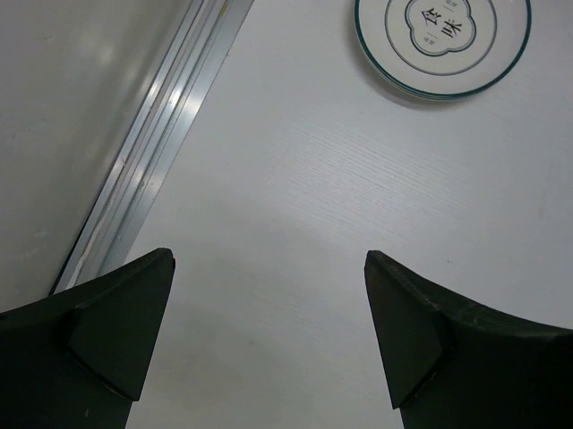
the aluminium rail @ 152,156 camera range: 375mm
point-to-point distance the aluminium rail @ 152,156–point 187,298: 155mm
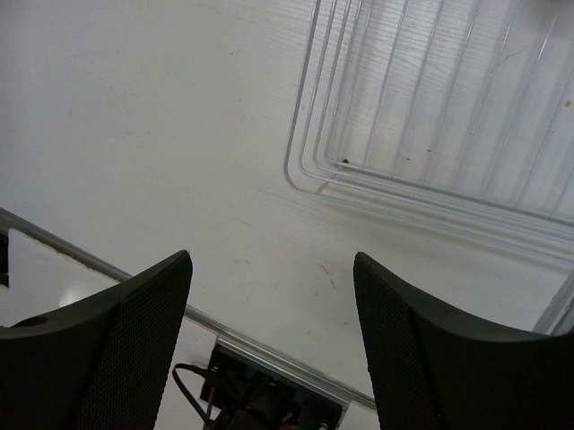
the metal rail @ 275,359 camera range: 491mm
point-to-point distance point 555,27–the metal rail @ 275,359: 481mm
